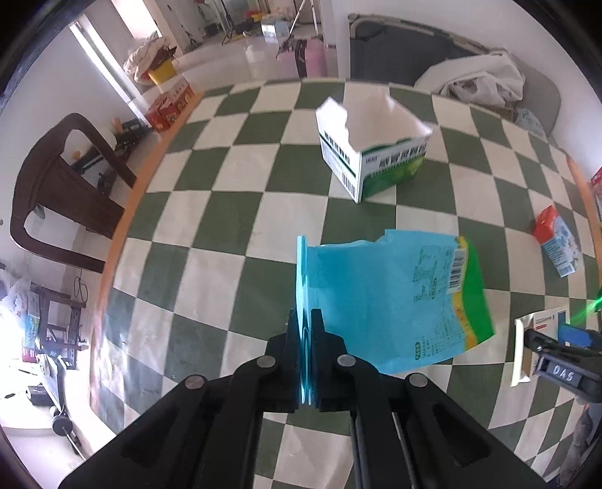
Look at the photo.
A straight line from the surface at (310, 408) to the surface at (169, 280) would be 200 mm long.
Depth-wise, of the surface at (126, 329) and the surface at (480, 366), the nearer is the surface at (480, 366).
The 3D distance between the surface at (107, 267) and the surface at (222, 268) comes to 215 mm.
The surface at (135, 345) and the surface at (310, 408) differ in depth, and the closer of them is the surface at (310, 408).
